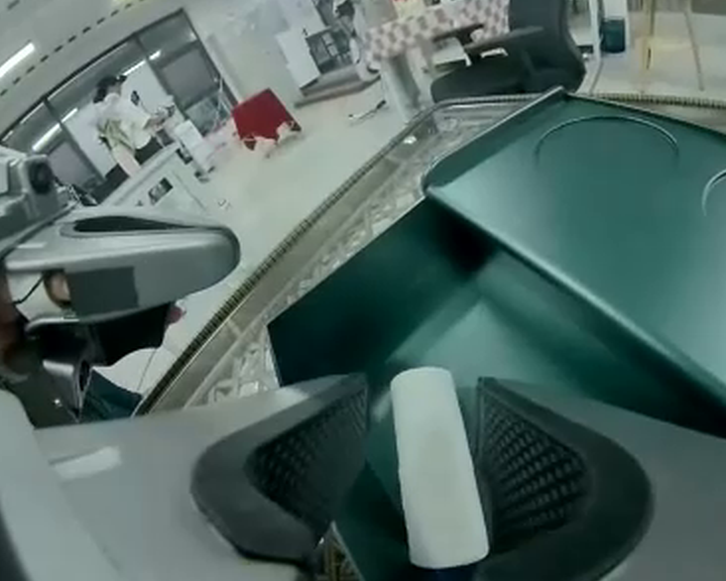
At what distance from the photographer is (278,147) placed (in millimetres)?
3345

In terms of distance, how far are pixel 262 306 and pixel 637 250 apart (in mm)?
311

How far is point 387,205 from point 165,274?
0.25 metres

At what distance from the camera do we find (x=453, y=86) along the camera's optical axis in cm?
96.6

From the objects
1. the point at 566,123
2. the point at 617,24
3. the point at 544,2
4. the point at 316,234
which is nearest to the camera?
the point at 566,123

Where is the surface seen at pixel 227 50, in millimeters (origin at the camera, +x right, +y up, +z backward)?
(-2390, 3677, -3827)

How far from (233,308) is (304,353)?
169 mm

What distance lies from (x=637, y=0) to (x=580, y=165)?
11.657 feet

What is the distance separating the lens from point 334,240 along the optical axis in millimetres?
327

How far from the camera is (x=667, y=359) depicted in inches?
2.56

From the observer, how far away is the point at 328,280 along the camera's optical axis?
182mm

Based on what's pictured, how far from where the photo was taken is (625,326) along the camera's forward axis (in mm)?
78

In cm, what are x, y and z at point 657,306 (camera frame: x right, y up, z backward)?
(9.7, -1.0, -7.2)

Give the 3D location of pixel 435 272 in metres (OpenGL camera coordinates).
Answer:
(0.050, 0.012, -0.204)

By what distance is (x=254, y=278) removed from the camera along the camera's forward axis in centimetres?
33.6

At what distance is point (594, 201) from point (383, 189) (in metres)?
0.27

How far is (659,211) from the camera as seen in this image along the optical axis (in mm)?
86

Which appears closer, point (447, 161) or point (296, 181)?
point (447, 161)

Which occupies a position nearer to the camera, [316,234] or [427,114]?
[316,234]

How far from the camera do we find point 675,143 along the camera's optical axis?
92 mm

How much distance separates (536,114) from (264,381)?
29.6 cm

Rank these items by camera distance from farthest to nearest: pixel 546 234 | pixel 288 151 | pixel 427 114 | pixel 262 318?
1. pixel 288 151
2. pixel 427 114
3. pixel 262 318
4. pixel 546 234

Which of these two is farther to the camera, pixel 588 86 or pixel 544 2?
pixel 588 86
